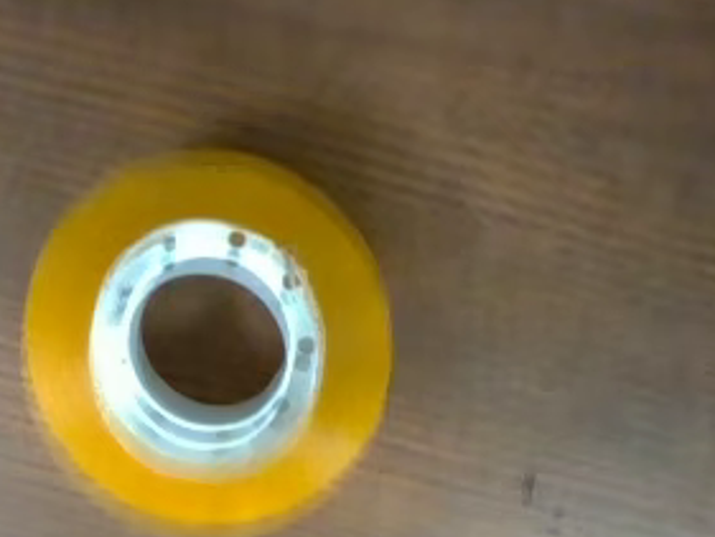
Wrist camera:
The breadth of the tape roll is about 6 cm.
